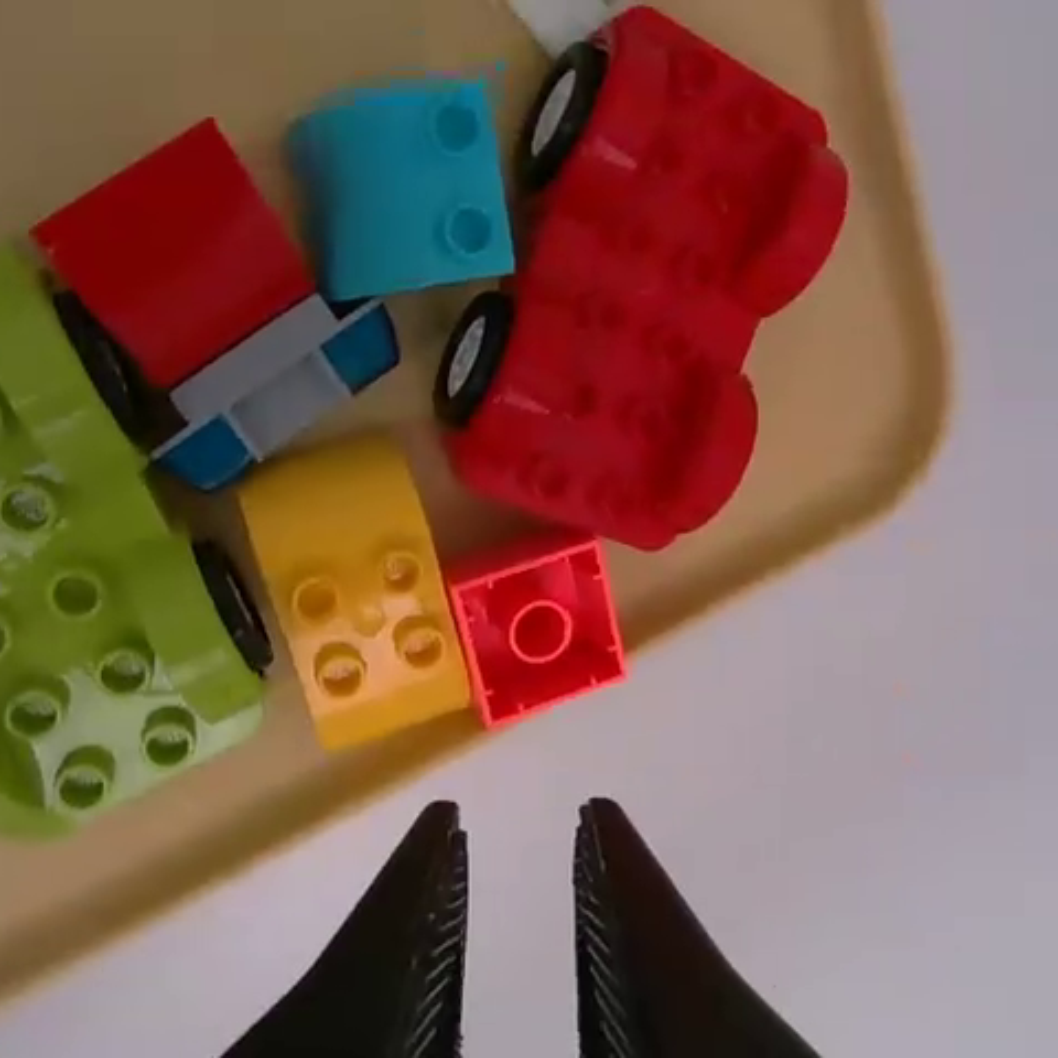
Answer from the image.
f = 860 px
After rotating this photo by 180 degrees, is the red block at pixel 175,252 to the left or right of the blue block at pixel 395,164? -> right
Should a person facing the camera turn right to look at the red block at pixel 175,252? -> yes
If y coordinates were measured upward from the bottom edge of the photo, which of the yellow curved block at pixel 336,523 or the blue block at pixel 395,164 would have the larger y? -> the blue block
